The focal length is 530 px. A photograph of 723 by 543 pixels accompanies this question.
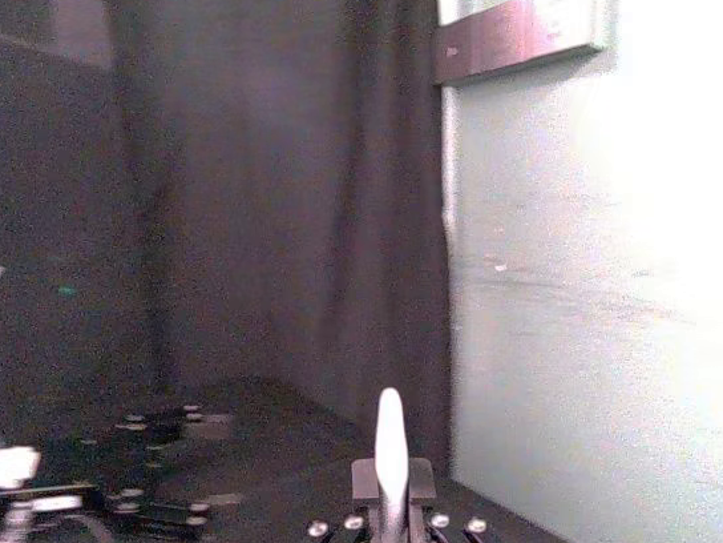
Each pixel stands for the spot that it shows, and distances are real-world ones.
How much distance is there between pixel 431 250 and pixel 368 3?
1.310ft

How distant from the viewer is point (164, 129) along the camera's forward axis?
2.414 feet

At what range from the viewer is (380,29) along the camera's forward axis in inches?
32.50

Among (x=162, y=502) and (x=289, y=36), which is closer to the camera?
(x=162, y=502)

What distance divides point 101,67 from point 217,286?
1.115ft

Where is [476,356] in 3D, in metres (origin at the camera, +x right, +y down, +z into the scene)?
(0.193, 0.142, 0.880)

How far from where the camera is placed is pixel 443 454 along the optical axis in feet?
2.978

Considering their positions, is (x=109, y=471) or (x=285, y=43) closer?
(x=109, y=471)

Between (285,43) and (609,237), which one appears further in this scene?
(285,43)

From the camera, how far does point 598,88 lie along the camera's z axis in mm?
675

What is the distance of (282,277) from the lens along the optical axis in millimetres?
847

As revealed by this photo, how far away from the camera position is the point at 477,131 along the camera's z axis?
0.832 meters

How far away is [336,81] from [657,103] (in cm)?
44.7

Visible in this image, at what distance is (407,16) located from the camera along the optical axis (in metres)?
0.829

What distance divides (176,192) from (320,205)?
8.76 inches

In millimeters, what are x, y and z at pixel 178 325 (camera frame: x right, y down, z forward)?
(-279, 82, 794)

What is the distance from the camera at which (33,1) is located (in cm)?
63.7
